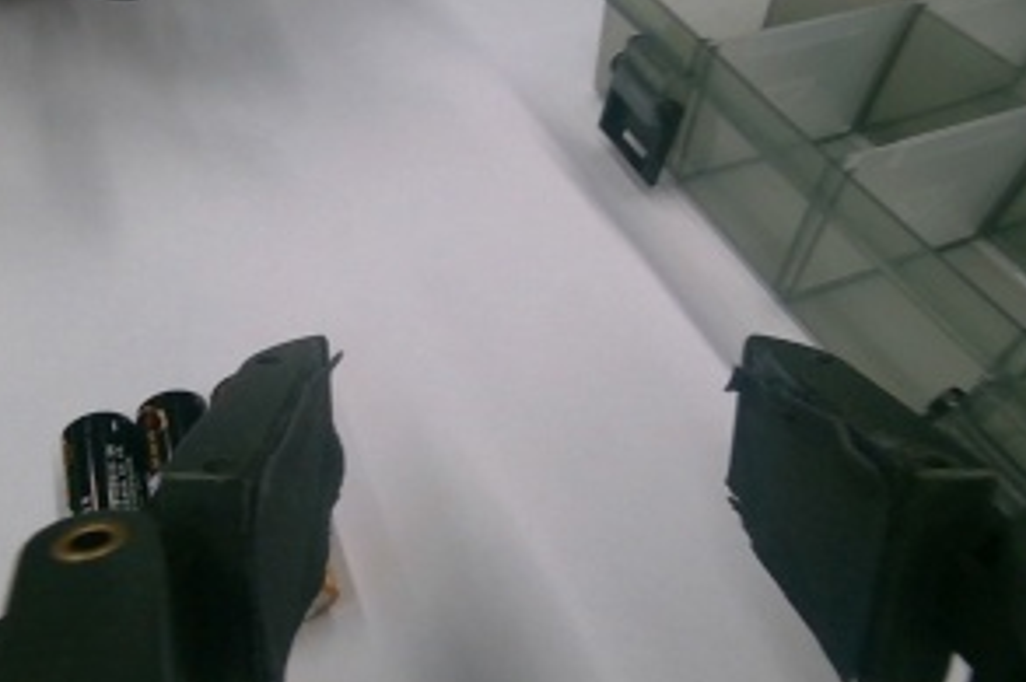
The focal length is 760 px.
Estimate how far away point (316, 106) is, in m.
0.235
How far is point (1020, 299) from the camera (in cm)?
18.4
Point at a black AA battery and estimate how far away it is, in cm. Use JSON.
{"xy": [99, 438], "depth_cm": 14.5}
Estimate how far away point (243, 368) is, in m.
0.089
